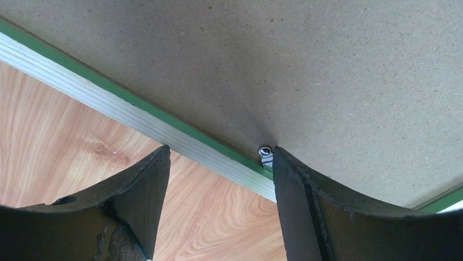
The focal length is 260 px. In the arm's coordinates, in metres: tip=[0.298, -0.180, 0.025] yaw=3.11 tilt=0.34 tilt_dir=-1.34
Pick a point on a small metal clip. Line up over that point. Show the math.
Small metal clip: at (265, 153)
Spot straight below the gripper: (220, 149)
Offset right in the picture ≈ 0.027 m
Offset up in the picture ≈ -0.004 m
Picture right, in the arm's axes = (cos(yaw), sin(yaw)) = (cos(3.11), sin(3.11)) = (-1.000, 0.032)
Picture up, in the arm's axes = (-sin(yaw), cos(yaw)) = (-0.032, -1.000)
Move = offset right × picture right + offset up × picture up = 0.027 × (-1.000, 0.032) + (-0.004) × (-0.032, -1.000) = (-0.027, 0.005) m
New position = tip + move = (0.298, -0.180) + (-0.027, 0.005) = (0.271, -0.175) m
Length of the move = √((-0.027)² + 0.005²) = 0.027 m
Lined up already (within 0.02 m)? 0.027 ≥ 0.02, so no
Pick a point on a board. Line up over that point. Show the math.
Board: at (293, 54)
Spot straight below the gripper: (220, 149)
Offset right in the picture ≈ 0.032 m
Offset up in the picture ≈ 0.059 m
Picture right, in the arm's axes = (cos(yaw), sin(yaw)) = (cos(3.11), sin(3.11)) = (-1.000, 0.032)
Picture up, in the arm's axes = (-sin(yaw), cos(yaw)) = (-0.032, -1.000)
Move = offset right × picture right + offset up × picture up = 0.032 × (-1.000, 0.032) + 0.059 × (-0.032, -1.000) = (-0.034, -0.058) m
New position = tip + move = (0.298, -0.180) + (-0.034, -0.058) = (0.264, -0.238) m
Length of the move = √((-0.034)² + (-0.058)²) = 0.067 m
Lined up already (within 0.02 m)? 0.067 ≥ 0.02, so no
